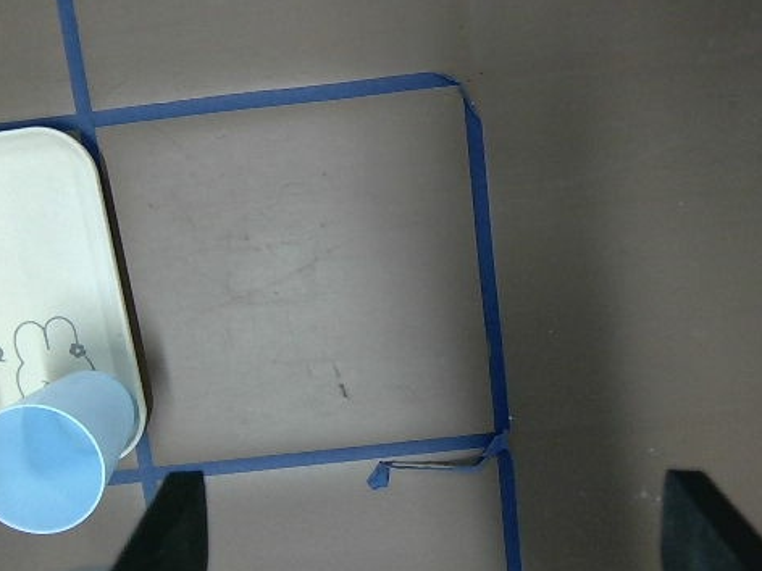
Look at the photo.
How far should the end effector advance along its axis to be level with the tray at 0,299 in mm? -> 321
How far should the end effector advance along its axis to be level with the cup at 44,455 in mm? -> 296
The cup at 44,455, left of the hand or right of it? -> left
Whether the tray is to the gripper's right. True or false? -> false
